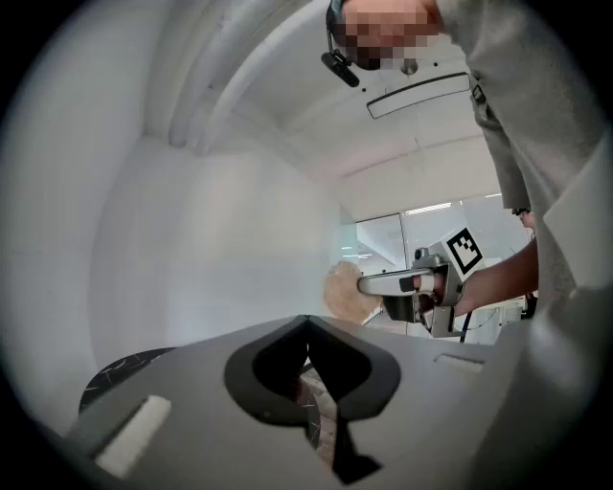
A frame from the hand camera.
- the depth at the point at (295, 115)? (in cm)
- 155.6cm.
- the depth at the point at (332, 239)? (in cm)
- 213.9cm.
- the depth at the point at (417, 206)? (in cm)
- 221.2cm.
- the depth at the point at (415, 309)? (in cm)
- 18.9cm.
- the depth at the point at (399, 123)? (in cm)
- 146.2cm.
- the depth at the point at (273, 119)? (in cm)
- 158.2cm.
